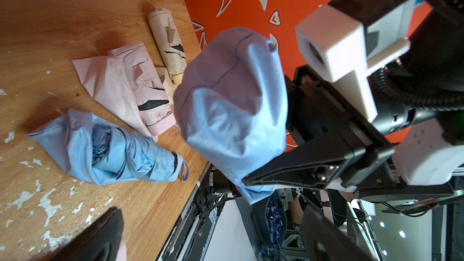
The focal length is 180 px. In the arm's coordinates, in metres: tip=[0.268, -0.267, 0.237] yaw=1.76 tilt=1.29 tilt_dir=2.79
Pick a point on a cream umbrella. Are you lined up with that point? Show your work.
Cream umbrella: at (168, 39)
Going straight down, the gripper lands at: (28, 216)
Offset right in the image ≈ 0.109 m
Offset up in the image ≈ 0.328 m
Image right, in the arm's axes = (cos(yaw), sin(yaw)) = (cos(1.76), sin(1.76)) = (-0.188, 0.982)
Image up, in the arm's axes = (-sin(yaw), cos(yaw)) = (-0.982, -0.188)
Move = offset right × image right + offset up × image up = 0.109 × (-0.188, 0.982) + 0.328 × (-0.982, -0.188) = (-0.343, 0.045) m
Target = tip + move = (0.268, -0.267) + (-0.343, 0.045) = (-0.075, -0.222) m
Length of the move = √((-0.343)² + 0.045²) = 0.346 m
Lined up (within 0.02 m)? 0.346 ≥ 0.02, so no
